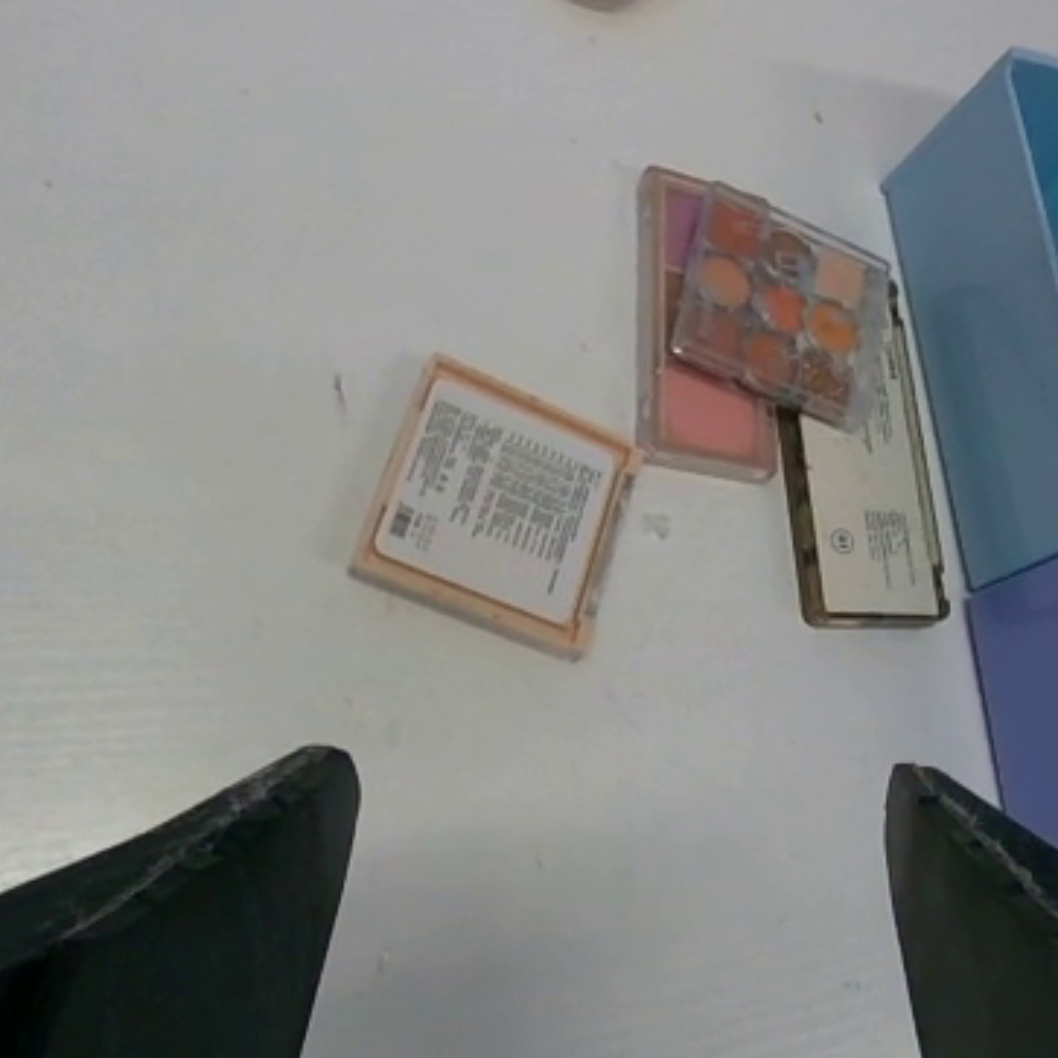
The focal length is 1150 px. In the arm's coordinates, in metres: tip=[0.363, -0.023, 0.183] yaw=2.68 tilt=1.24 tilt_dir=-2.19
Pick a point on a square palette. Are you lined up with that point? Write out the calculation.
Square palette: at (785, 304)
Where the gripper would land, going straight down: (368, 907)
Offset right in the picture: about 0.113 m
Offset up in the picture: about 0.198 m
Picture right, in the arm's axes = (cos(yaw), sin(yaw)) = (cos(2.68), sin(2.68)) = (-0.895, 0.445)
Picture up, in the arm's axes = (-sin(yaw), cos(yaw)) = (-0.445, -0.895)
Move = offset right * picture right + offset up * picture up = 0.113 * (-0.895, 0.445) + 0.198 * (-0.445, -0.895) = (-0.189, -0.127) m
Target = tip + move = (0.363, -0.023) + (-0.189, -0.127) = (0.174, -0.150) m
Length of the move = sqrt((-0.189)^2 + (-0.127)^2) = 0.228 m
Lined up (within 0.02 m)? 0.228 >= 0.02, so no
